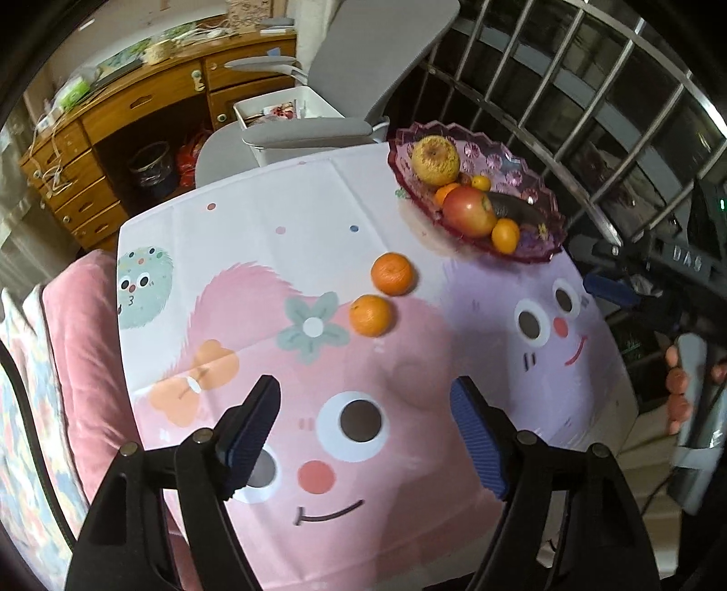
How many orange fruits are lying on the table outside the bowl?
Two
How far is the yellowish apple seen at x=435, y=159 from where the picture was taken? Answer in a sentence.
Relative to the camera, the yellowish apple seen at x=435, y=159 sits at a depth of 32.1 cm.
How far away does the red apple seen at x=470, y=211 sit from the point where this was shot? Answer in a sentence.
Along the camera's viewing axis, the red apple seen at x=470, y=211 is 29.3 cm out.
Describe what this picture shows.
A gripper hovers over a table covered with a cartoon-monster print, with some orange fruit lying on it, a purple bowl of fruit near the far edge, and a grey chair and a desk behind.
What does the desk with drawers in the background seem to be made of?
Wood
